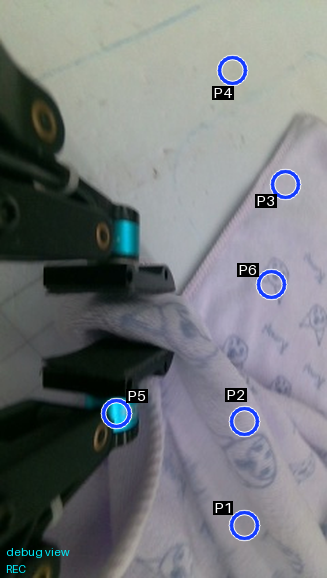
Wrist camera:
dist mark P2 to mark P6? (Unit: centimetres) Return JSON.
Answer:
{"result_cm": 9.9}
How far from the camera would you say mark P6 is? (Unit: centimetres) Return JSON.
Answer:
{"result_cm": 19.7}
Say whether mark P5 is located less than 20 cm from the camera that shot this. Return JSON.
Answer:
{"result": true}
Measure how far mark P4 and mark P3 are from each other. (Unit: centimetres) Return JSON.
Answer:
{"result_cm": 7.7}
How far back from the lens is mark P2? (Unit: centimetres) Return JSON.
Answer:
{"result_cm": 12.9}
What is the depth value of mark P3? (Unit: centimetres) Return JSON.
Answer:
{"result_cm": 19.9}
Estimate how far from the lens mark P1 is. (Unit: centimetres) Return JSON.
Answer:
{"result_cm": 15.6}
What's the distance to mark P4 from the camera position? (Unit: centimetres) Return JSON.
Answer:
{"result_cm": 17.6}
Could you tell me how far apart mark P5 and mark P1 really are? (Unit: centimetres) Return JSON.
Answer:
{"result_cm": 13.3}
